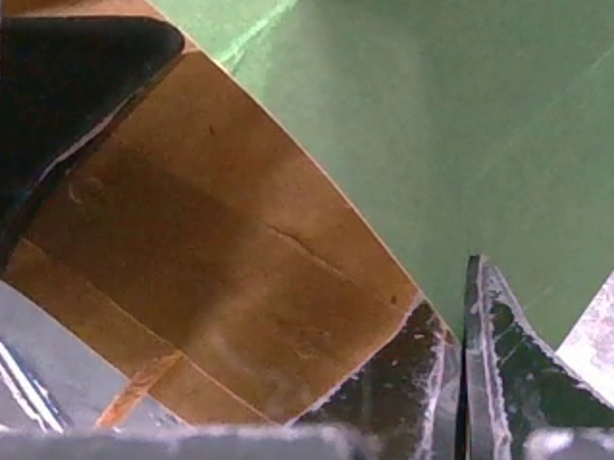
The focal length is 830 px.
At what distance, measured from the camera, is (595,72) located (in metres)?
0.146

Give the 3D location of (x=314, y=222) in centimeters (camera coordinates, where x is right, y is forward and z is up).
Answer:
(0.3, 21.7, 0.2)

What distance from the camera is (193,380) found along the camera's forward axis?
189 mm

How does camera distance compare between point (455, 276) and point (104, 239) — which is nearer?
point (455, 276)

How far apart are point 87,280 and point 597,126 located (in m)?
0.123

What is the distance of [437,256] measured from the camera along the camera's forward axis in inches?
4.90

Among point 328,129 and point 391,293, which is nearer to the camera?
point 328,129

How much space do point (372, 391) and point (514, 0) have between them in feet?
0.203

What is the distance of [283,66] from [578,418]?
4.7 centimetres

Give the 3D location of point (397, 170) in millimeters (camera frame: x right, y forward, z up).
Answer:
(12, 110, 8)

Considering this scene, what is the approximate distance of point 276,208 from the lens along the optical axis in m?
0.220

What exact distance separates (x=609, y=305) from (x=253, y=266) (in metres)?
0.163

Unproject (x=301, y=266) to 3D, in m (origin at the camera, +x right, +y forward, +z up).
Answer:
(0.000, 0.208, -0.009)

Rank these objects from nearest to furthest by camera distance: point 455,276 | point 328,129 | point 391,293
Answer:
point 328,129 < point 455,276 < point 391,293

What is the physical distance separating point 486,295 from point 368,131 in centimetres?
3.4

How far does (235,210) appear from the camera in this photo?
220mm

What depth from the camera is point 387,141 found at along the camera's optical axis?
10.6 cm

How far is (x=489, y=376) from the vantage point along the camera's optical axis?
0.092m

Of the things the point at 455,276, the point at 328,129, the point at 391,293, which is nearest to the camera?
the point at 328,129

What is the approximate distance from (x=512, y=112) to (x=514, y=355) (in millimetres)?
46

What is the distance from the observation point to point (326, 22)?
92mm

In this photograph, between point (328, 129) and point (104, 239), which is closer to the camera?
point (328, 129)

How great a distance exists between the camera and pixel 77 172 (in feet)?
0.749
